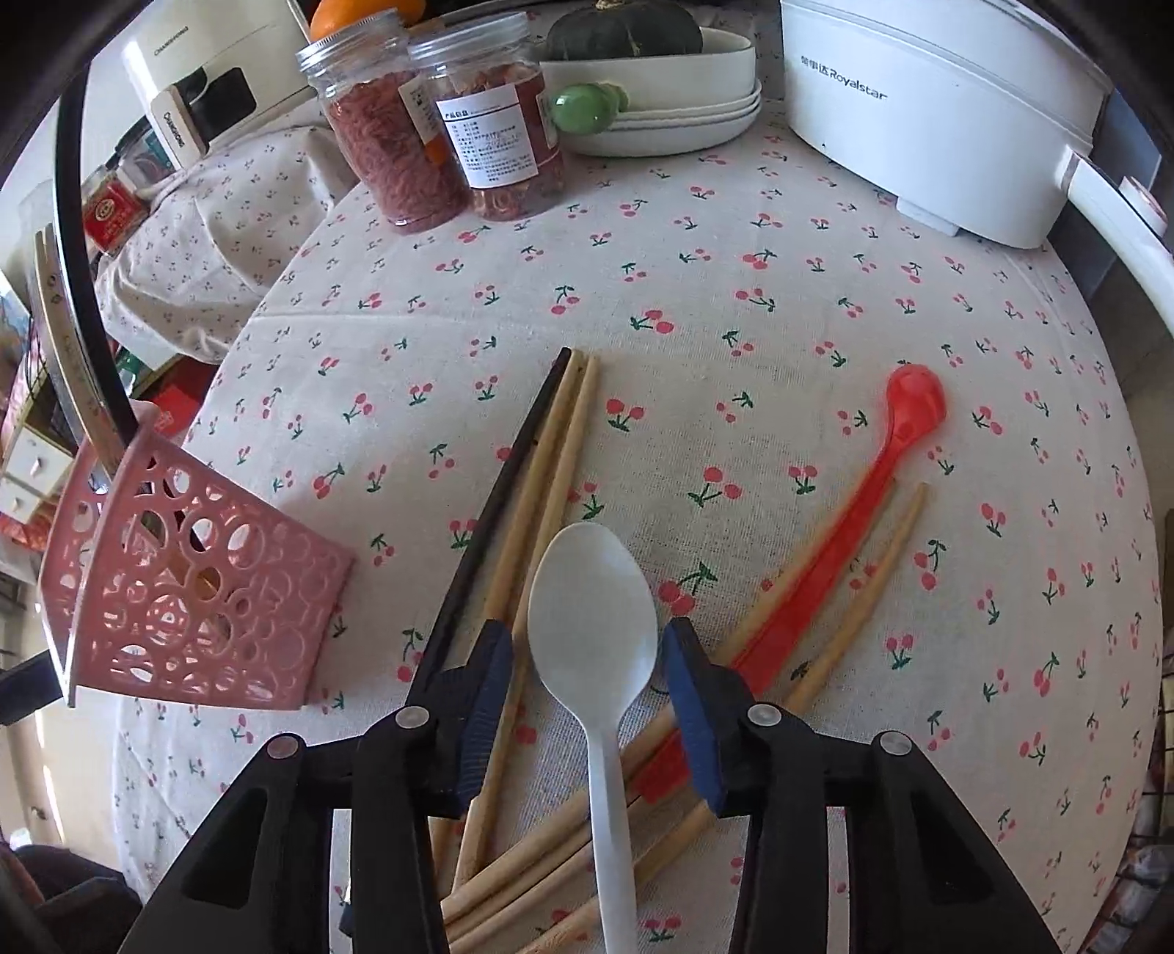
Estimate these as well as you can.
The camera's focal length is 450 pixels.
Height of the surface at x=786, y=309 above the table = 0.0 centimeters
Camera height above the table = 13.5 centimeters
